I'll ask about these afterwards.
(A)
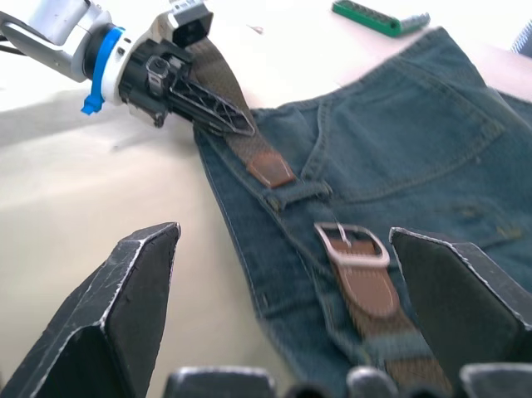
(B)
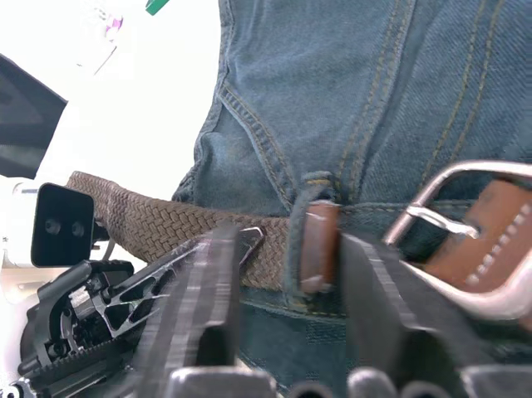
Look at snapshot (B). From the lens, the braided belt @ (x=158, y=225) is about seventeen centimetres away.
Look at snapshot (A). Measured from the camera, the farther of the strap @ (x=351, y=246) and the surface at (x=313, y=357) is the strap @ (x=351, y=246).
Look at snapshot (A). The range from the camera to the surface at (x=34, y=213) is twenty-two centimetres.
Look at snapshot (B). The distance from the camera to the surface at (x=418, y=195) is eleven centimetres.
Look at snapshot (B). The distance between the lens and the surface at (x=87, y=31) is fifty-five centimetres.
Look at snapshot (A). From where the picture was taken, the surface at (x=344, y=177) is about twenty-seven centimetres away.
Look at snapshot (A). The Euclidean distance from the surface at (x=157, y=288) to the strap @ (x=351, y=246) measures fifteen centimetres.
